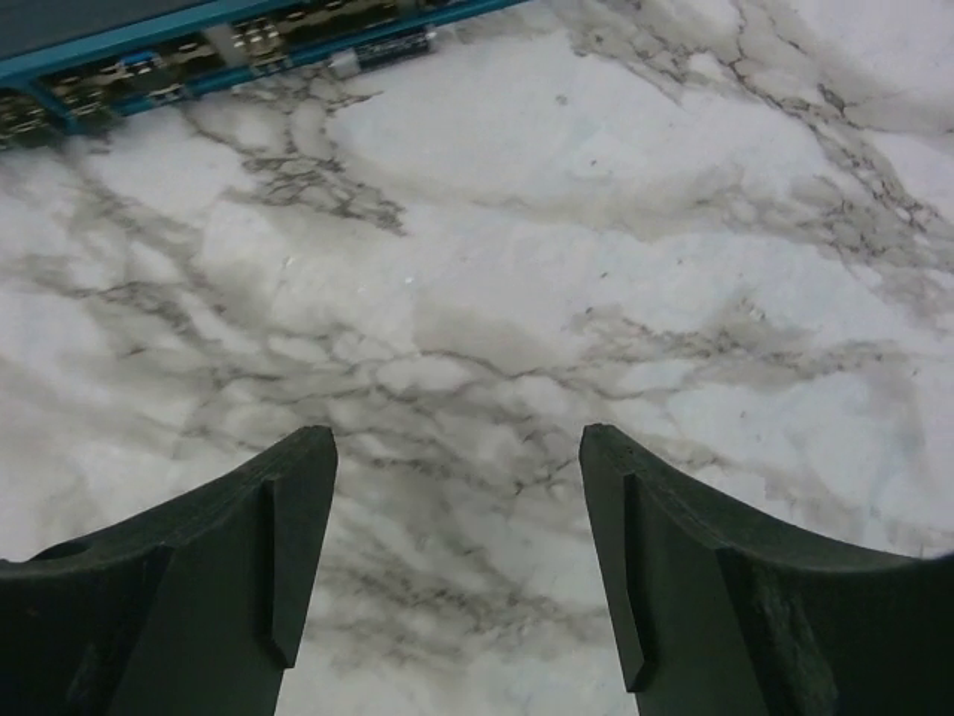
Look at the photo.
### is the gripper right of the battery seen at x=415, y=44
Yes or no?
yes

### Along the tool's pointing axis, how far past the tip is the battery seen at x=415, y=44 (mm)? Roughly is fine.
The battery seen at x=415, y=44 is 157 millimetres ahead.

